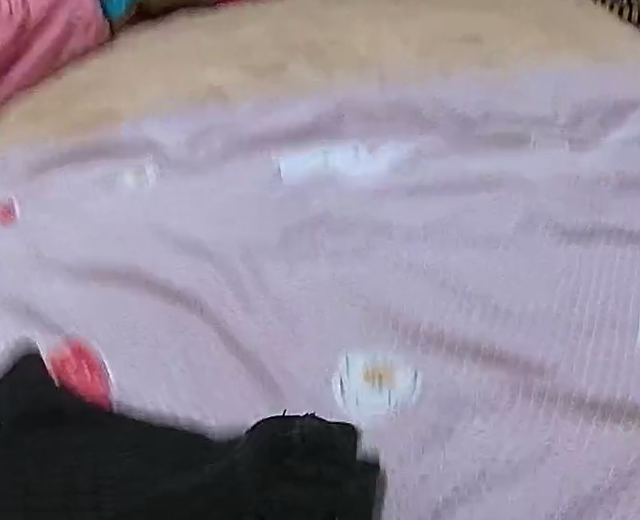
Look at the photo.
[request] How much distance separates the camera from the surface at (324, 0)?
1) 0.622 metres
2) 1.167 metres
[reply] 2) 1.167 metres
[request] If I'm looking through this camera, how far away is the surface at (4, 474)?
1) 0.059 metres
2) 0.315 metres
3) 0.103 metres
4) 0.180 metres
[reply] 4) 0.180 metres
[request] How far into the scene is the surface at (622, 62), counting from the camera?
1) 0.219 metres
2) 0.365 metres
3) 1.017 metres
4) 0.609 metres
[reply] 4) 0.609 metres
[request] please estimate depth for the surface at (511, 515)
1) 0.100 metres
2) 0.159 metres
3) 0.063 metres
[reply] 2) 0.159 metres
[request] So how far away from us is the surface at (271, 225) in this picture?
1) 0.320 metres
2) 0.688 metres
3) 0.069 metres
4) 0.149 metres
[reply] 1) 0.320 metres
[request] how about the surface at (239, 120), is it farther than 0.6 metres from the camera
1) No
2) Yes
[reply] 1) No
